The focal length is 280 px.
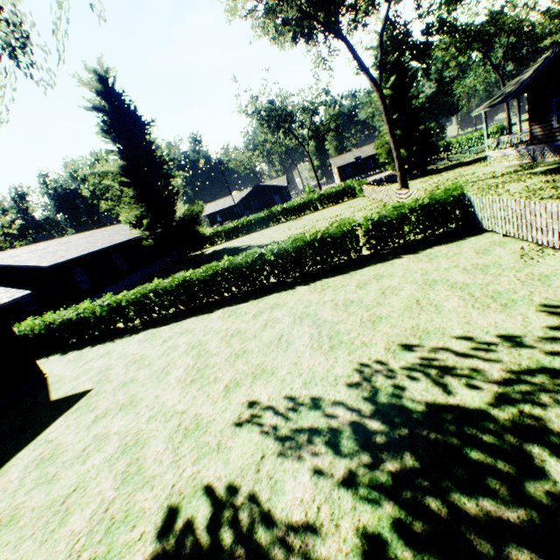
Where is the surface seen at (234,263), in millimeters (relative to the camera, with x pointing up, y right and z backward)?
(766, -2134, -13258)

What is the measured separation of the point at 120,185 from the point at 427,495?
106ft

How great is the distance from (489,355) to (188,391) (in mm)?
6868

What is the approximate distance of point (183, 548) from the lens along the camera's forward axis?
152 inches

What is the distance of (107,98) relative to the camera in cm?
2689

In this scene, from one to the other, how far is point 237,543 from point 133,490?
98.9 inches

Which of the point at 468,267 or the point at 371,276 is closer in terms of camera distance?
the point at 468,267

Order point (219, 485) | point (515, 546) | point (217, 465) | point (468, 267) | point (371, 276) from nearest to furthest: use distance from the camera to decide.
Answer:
point (515, 546) → point (219, 485) → point (217, 465) → point (468, 267) → point (371, 276)

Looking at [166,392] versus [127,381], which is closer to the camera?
[166,392]

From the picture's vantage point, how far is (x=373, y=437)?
4453 mm

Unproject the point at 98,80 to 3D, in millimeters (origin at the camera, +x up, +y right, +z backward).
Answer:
(18495, -16870, -26016)

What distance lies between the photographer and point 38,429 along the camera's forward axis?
8.23 metres

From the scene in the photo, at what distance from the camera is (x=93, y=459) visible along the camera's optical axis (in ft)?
20.3

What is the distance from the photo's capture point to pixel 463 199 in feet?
37.1

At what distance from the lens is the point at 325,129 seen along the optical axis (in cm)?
5091

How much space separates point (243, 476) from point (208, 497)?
1.98ft

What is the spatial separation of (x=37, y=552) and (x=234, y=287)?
10.8 m

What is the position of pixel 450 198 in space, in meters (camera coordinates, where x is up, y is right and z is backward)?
(3.29, 6.85, -11.27)

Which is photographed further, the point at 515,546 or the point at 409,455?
the point at 409,455

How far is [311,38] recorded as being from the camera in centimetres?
2350

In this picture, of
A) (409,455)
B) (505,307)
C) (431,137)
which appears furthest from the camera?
(431,137)

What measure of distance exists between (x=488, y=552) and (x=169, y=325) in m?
12.7

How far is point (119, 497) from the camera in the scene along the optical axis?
5020 millimetres
